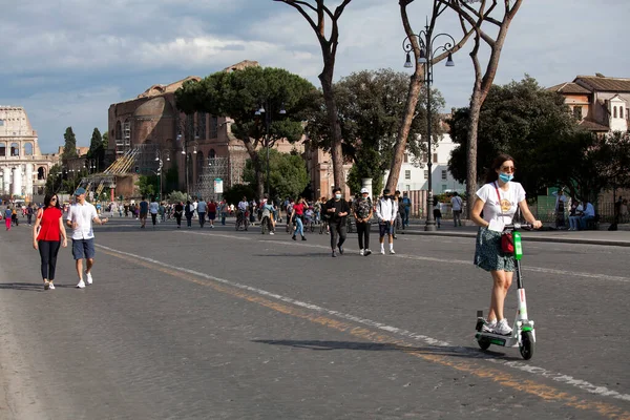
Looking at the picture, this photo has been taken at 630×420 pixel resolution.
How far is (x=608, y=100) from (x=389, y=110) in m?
29.8

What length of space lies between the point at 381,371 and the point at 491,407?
4.40ft

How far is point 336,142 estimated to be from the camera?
3891 centimetres

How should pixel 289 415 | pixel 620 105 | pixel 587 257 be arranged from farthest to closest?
pixel 620 105
pixel 587 257
pixel 289 415

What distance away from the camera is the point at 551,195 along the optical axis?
4150 centimetres

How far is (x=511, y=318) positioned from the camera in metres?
9.35

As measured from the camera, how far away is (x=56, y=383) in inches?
260

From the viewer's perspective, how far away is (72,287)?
1430 centimetres

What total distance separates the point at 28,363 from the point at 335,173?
31.1 metres

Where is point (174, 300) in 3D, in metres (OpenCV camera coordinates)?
(-1.82, 1.18, 11.86)

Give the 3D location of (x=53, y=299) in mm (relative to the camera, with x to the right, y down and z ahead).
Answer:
(-3582, 1228, 12508)

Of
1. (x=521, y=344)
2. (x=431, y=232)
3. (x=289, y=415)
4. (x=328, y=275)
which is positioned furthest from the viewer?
(x=431, y=232)

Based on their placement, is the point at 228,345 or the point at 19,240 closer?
the point at 228,345

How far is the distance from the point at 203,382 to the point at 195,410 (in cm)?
83

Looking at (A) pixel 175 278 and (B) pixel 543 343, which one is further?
(A) pixel 175 278

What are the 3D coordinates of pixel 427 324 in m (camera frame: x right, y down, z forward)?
(1.11, 1.13, 9.02)

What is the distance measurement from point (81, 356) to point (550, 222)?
113 feet

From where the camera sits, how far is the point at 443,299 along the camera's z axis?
36.9 ft

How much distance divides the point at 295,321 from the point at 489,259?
2855 millimetres

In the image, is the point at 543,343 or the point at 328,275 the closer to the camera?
the point at 543,343

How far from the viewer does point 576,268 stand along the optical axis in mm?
16219

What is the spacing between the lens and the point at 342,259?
1953 cm

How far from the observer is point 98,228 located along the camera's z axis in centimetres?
4962
